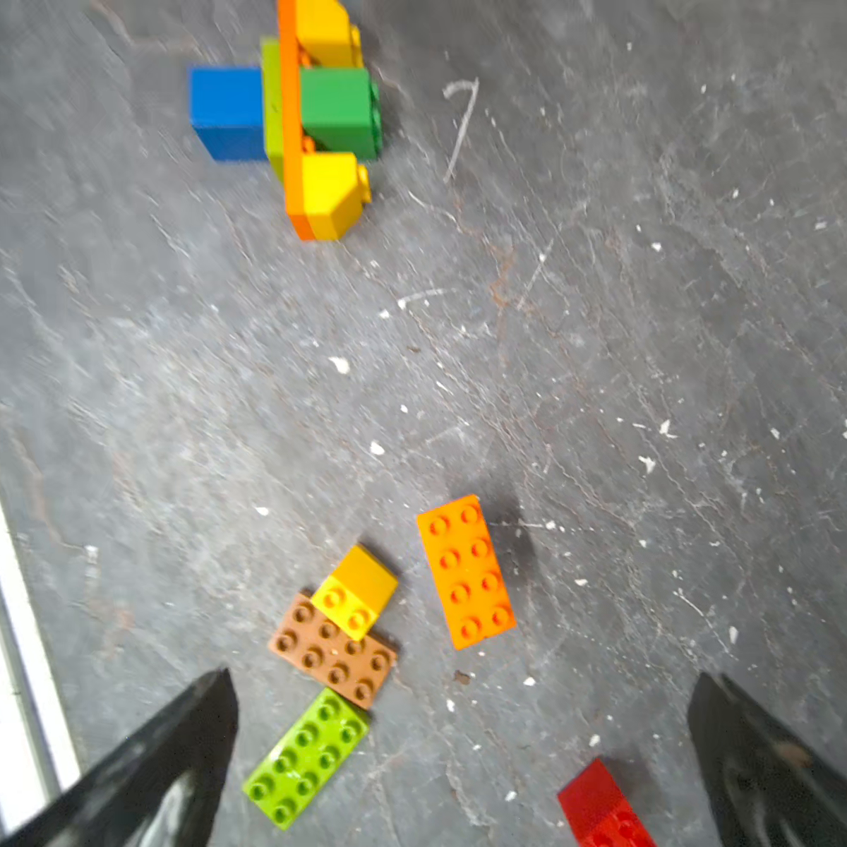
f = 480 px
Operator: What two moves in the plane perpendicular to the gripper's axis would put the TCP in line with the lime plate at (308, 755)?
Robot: Left: 8.9 centimeters and down: 17.4 centimeters
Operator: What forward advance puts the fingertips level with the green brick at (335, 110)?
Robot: About 24.2 centimeters
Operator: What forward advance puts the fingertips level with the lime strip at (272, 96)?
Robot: About 24.2 centimeters
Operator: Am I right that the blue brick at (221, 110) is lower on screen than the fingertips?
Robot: No
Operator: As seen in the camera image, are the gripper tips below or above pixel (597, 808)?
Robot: Above
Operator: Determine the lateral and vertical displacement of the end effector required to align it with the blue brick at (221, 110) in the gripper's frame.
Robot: Left: 13.7 centimeters and up: 11.5 centimeters
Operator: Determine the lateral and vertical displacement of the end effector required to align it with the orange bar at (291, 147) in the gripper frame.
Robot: Left: 10.0 centimeters and up: 9.9 centimeters
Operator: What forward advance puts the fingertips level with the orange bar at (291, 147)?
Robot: About 22.9 centimeters
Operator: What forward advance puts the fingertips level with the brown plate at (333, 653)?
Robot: About 11.7 centimeters
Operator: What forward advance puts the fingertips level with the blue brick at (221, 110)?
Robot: About 23.5 centimeters
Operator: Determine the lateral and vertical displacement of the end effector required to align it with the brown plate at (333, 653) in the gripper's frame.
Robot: Left: 7.7 centimeters and down: 13.1 centimeters
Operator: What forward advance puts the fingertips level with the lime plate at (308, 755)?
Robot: About 9.1 centimeters
